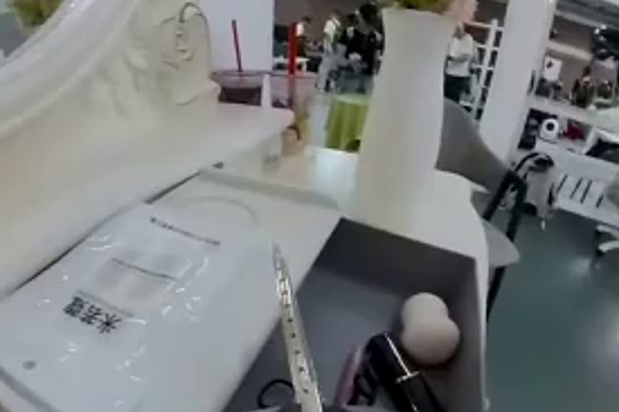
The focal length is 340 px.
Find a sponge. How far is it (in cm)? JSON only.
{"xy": [428, 327], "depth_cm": 22.5}
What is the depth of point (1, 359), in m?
0.123
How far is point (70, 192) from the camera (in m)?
0.251
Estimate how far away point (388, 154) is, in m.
0.363
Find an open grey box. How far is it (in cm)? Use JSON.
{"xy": [368, 262], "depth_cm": 29.5}
